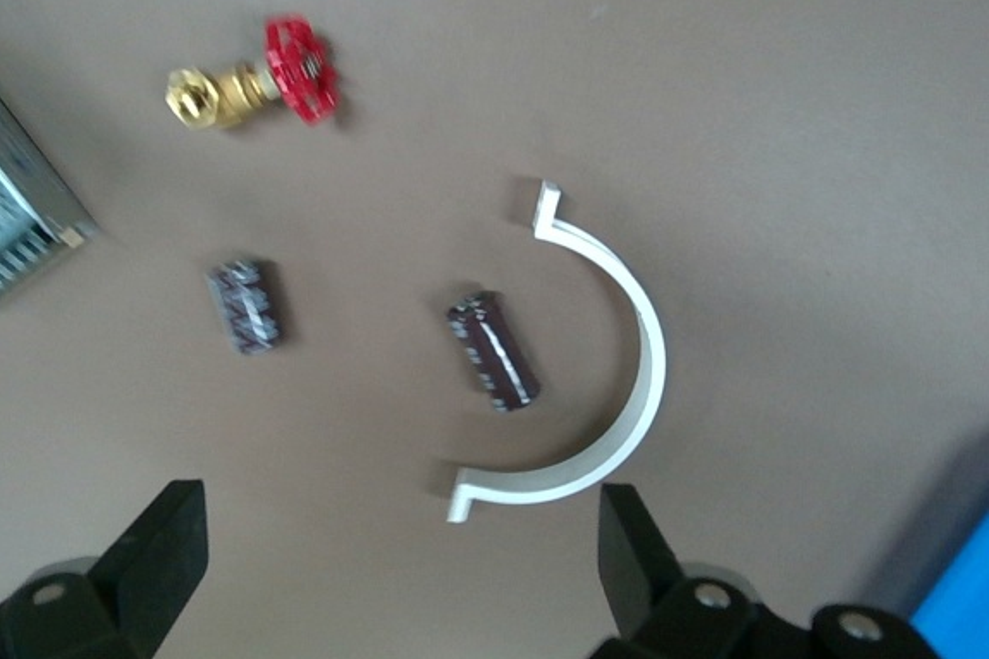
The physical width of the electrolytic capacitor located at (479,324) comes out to 0.025m.
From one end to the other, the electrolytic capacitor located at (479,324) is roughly 0.065m.
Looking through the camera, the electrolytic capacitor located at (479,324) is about 0.353m away.
